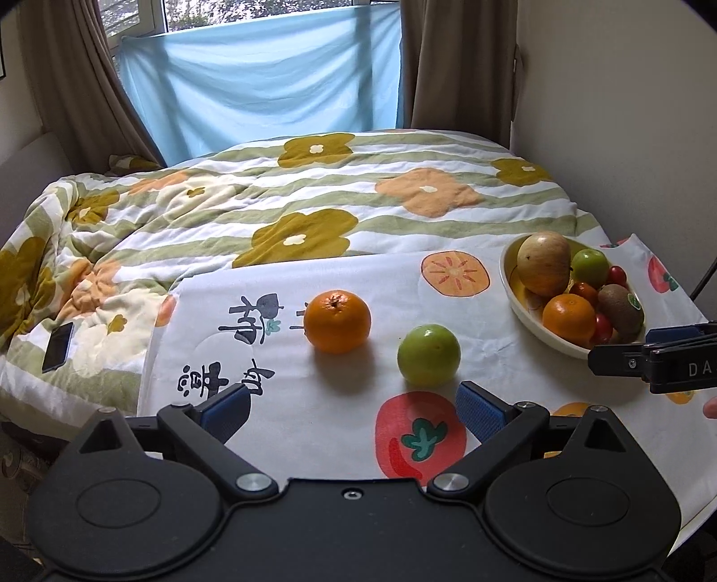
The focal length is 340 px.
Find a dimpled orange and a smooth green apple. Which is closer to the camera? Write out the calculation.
Dimpled orange: pixel (336, 320), depth ~ 28.5 cm
Smooth green apple: pixel (427, 354), depth ~ 25.9 cm
Compare the depths: 25.9 < 28.5
Closer: smooth green apple
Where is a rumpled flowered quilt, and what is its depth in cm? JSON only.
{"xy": [313, 206], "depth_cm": 83.3}
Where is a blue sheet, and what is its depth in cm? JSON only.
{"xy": [268, 75], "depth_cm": 119.9}
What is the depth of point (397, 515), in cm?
5.4
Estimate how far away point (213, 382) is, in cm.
29.5
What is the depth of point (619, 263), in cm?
39.4
